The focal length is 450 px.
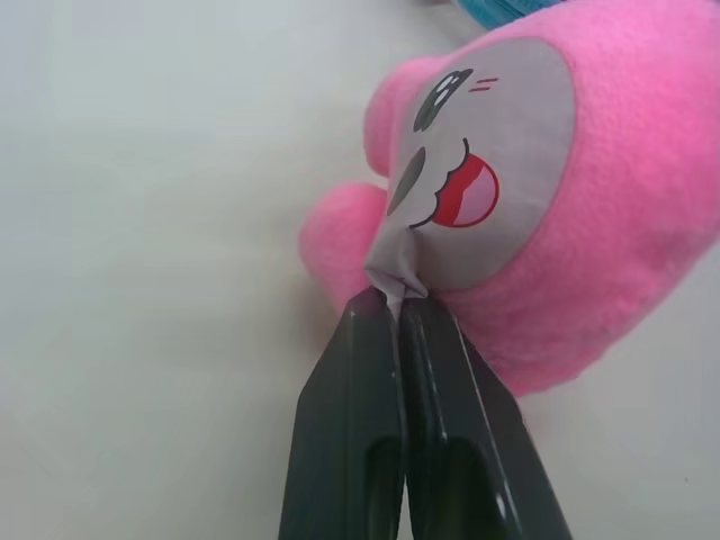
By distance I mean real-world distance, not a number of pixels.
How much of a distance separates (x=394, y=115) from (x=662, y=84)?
0.063 metres

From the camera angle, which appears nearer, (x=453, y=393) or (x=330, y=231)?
(x=453, y=393)

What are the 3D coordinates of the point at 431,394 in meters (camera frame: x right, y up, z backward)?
(0.010, -0.017, -0.062)

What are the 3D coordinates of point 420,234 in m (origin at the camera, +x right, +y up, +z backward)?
(0.011, 0.007, -0.082)

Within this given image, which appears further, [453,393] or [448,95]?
[448,95]

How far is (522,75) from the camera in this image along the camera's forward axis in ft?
0.261

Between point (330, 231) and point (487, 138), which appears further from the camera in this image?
point (330, 231)

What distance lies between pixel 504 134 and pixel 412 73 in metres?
0.046

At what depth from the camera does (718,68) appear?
0.229 ft

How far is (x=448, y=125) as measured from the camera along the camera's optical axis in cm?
8.6

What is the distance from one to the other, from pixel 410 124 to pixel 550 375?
0.206 ft

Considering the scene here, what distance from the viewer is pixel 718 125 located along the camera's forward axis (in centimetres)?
6.8

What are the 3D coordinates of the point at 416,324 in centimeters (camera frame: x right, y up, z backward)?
(0.9, -0.9, -7.4)

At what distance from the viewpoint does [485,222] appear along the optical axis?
76mm

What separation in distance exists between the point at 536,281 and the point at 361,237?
1.70 inches

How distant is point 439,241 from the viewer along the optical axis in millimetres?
81

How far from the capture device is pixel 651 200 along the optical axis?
0.069 m

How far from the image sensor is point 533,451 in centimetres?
5.8

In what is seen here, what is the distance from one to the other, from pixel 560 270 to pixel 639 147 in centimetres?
2.3

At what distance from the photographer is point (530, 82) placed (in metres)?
0.078
